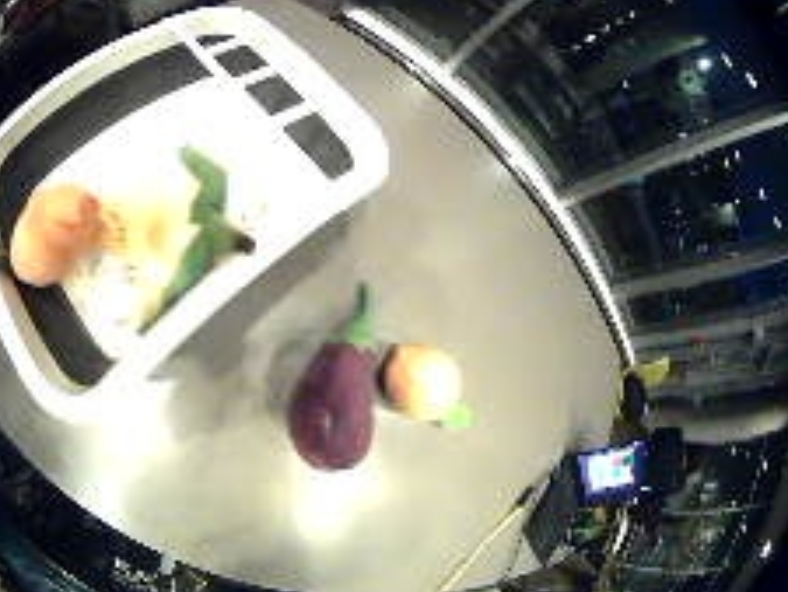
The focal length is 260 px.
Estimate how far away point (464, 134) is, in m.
0.52
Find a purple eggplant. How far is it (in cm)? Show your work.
Position in the image: (334, 394)
Edge pixels: (304, 374), (371, 378)
Apparent size = √((371 − 304)² + (378 − 374)²) = 67 px
Real size ≈ 6.6 cm
Distance = focal length × real size ÷ apparent size = 260 × 6.6 ÷ 67 = 25.6 cm
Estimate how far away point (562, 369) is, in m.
0.58
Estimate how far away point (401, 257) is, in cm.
38.6
